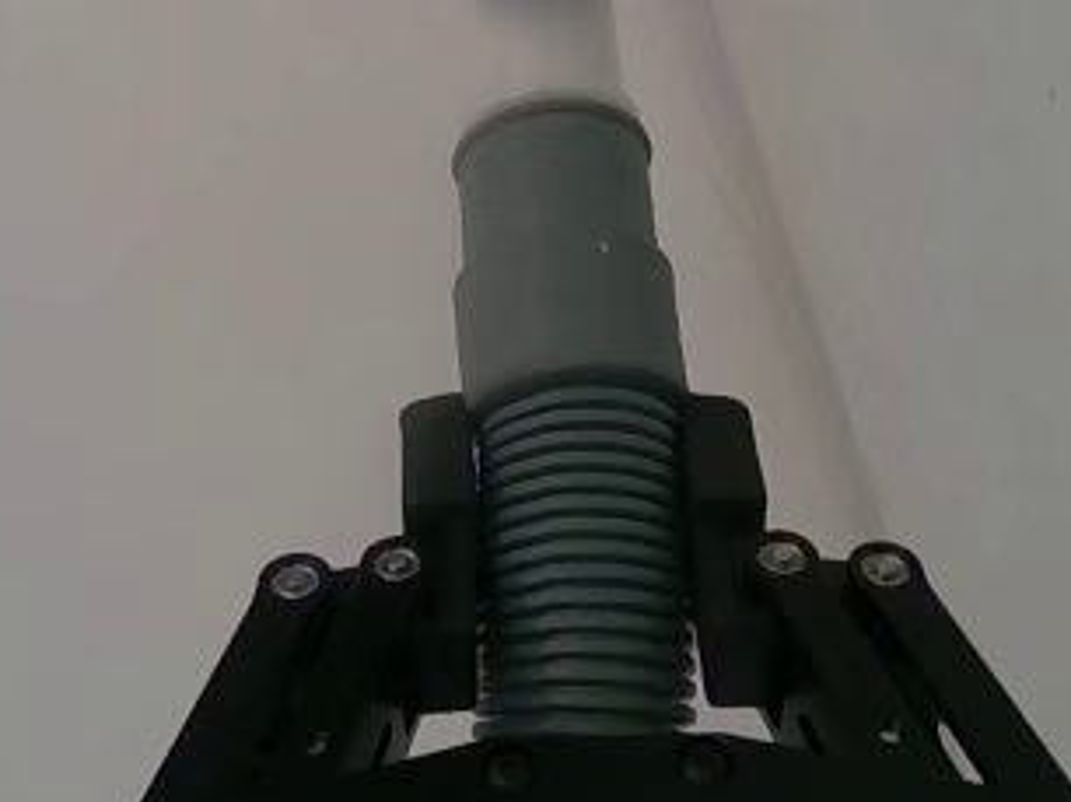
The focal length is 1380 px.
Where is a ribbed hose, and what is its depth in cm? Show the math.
Pixel: (575, 457)
Endpoints: (484, 558), (677, 558)
Span in pixels = 677 - 484 = 193 px
Actual span ≈ 2.1 cm
Depth = focal length * actual span / span in pixels = 1380 * 2.1 / 193 = 15.0 cm
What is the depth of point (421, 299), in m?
0.465
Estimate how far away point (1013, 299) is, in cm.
28.5
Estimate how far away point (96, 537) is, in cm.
42.6
